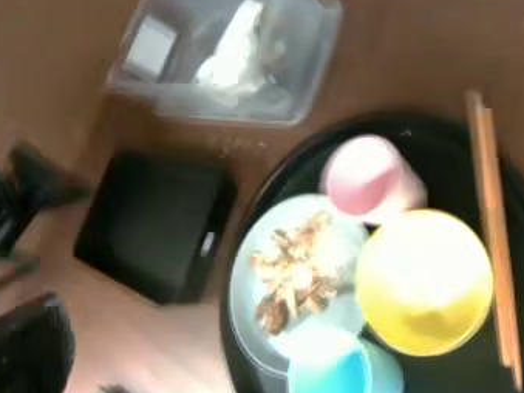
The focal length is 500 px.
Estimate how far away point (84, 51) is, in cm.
91.8
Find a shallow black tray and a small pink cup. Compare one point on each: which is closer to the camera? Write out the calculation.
Shallow black tray: pixel (458, 384), depth ≈ 41.8 cm
Small pink cup: pixel (371, 184), depth ≈ 46.2 cm
Comparison: 41.8 < 46.2
Closer: shallow black tray
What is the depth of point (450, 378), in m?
0.424
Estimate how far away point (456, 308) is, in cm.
43.5
